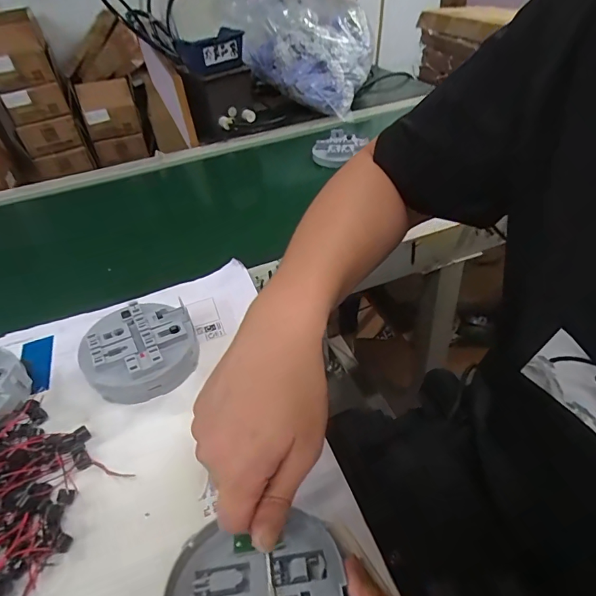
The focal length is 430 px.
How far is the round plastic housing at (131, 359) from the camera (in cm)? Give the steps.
Endpoints: (77, 353), (199, 353)
Actual span ≈ 11.7 cm
Span in pixels = 199 − 77 = 122 px
Distance = focal length × actual span / span in pixels = 430 × 11.7 / 122 = 41.2 cm
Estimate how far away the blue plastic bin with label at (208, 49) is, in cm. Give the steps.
Endpoints: (175, 50), (243, 33)
Actual span ≈ 14.0 cm
Span in pixels = √((243 − 175)² + (50 − 33)²) = 70 px
Distance = focal length × actual span / span in pixels = 430 × 14.0 / 70 = 86.0 cm
